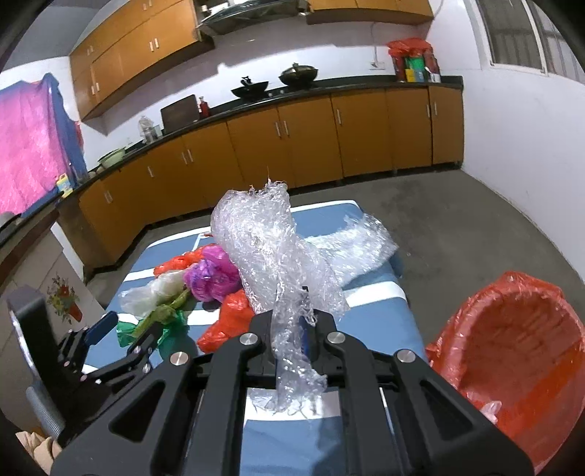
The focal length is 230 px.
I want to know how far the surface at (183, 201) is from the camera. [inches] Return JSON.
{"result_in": 68.2}

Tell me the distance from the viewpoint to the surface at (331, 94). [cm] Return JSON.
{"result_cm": 128.7}

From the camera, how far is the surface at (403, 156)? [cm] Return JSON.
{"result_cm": 152.3}

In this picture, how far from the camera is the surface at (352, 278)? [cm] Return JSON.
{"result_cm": 27.6}

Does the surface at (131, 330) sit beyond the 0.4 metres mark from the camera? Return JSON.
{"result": false}

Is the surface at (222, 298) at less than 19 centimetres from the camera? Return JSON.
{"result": false}

